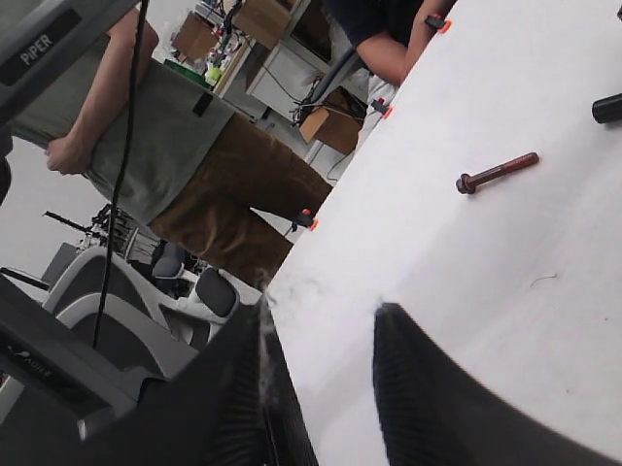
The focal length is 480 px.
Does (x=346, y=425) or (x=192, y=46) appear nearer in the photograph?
(x=346, y=425)

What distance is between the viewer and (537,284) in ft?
1.048

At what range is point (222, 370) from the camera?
0.085m

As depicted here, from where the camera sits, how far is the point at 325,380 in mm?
461

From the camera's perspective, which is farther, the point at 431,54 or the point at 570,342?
the point at 431,54

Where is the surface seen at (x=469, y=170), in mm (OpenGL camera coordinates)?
(140, 37, -431)

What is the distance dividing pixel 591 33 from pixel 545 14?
0.074m

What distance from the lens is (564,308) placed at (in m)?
0.297

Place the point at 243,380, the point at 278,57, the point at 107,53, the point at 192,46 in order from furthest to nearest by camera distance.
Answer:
the point at 192,46 > the point at 278,57 > the point at 107,53 > the point at 243,380

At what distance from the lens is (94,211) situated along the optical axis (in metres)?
3.102

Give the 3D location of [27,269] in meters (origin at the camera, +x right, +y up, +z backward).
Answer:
(-1.813, -0.367, -3.045)

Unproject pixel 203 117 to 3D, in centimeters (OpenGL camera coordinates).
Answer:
(-21.3, 18.0, -92.2)

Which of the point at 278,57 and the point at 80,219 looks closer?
the point at 278,57

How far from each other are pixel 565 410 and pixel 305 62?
2.001 meters

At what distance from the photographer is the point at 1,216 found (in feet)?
9.738

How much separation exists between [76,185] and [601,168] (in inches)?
127.13

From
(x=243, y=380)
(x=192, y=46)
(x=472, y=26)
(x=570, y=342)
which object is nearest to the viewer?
(x=243, y=380)

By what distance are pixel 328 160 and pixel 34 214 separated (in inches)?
79.78

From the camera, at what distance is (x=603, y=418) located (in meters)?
0.251

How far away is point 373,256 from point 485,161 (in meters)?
0.146

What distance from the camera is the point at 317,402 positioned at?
1.493ft

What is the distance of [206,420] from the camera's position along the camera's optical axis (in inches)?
2.73

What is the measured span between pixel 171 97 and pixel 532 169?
28.01 inches
